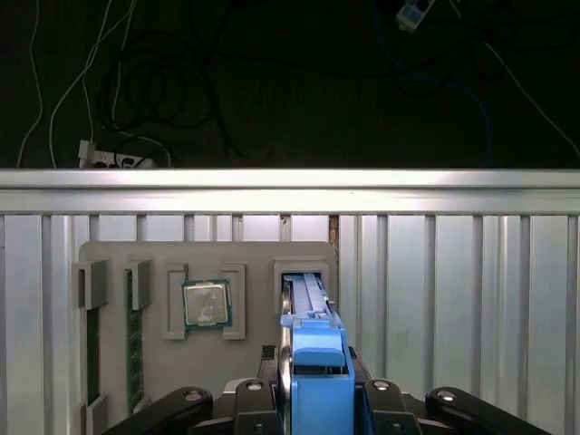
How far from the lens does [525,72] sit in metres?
1.114

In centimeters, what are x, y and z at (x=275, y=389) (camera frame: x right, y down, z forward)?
(-0.5, 5.3, 11.4)

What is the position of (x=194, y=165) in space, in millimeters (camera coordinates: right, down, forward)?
(-300, -179, 1125)

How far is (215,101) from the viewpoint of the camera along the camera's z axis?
1.120m

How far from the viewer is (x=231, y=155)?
1123mm

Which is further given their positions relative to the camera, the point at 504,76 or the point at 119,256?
the point at 504,76

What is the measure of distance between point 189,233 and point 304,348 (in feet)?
0.639

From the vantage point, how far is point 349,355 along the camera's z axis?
127 millimetres

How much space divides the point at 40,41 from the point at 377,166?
3.754 ft

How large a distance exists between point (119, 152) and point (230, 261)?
100.7 centimetres

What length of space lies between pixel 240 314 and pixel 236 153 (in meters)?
0.901

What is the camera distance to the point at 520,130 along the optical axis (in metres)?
1.122

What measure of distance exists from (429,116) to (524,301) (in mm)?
945

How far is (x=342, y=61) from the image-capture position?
1.112 metres

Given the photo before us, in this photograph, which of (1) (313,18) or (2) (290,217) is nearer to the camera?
(2) (290,217)

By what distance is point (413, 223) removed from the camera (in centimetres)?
29.5

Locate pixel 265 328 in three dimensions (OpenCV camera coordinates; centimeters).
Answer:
(-2.0, 8.5, 28.7)

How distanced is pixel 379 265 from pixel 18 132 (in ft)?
4.266

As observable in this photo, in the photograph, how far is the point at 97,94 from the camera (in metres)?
1.127

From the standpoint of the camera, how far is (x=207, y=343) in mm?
287

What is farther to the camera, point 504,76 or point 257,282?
point 504,76
